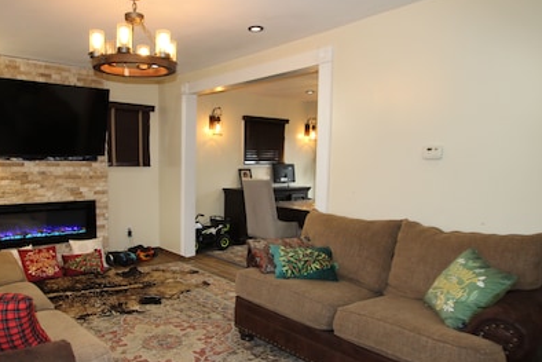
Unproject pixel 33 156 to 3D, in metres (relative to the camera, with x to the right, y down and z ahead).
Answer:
(-2.90, -0.31, 4.70)

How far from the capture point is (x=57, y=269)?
4392mm

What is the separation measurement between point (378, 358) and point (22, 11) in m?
3.68

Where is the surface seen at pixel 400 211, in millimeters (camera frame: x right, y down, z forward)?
(1021, 251, 3503)

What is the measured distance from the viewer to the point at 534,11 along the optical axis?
290 centimetres

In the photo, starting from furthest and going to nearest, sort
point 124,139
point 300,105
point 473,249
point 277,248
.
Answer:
point 300,105 > point 124,139 > point 277,248 > point 473,249

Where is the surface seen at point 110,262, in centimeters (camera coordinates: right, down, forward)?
(-212, 107, 516)

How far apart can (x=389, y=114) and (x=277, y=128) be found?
4.46 metres

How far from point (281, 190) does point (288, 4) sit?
4.49m

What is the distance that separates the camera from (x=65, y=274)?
4537 millimetres

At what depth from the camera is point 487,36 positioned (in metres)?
3.07

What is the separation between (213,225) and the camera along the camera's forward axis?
6583mm

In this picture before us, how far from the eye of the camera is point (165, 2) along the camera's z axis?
312cm

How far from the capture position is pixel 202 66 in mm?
5308

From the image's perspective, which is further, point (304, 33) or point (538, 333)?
point (304, 33)

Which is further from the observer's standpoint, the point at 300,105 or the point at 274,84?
the point at 300,105

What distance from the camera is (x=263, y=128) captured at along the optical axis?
25.3 feet

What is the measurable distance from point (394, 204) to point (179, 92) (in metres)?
3.50

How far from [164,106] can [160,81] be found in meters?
0.42

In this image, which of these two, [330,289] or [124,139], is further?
[124,139]

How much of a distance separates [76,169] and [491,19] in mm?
4662

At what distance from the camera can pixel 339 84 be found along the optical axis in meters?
3.89

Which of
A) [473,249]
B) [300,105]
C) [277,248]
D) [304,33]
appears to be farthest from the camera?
[300,105]
